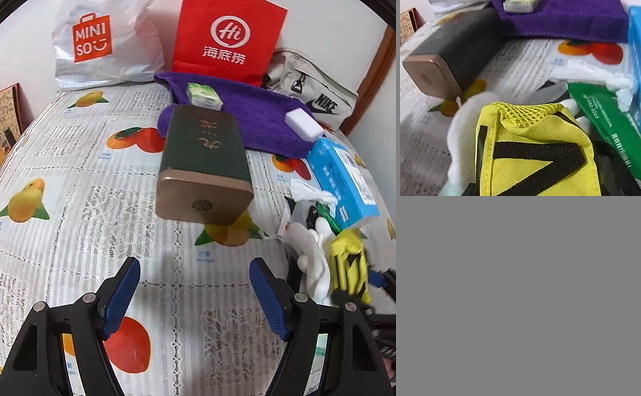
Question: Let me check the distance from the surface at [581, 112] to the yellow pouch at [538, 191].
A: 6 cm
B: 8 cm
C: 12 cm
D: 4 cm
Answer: B

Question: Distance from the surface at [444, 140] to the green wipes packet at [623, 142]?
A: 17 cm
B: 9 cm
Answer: A

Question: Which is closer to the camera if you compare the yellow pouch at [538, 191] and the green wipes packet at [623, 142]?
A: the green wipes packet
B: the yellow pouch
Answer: B

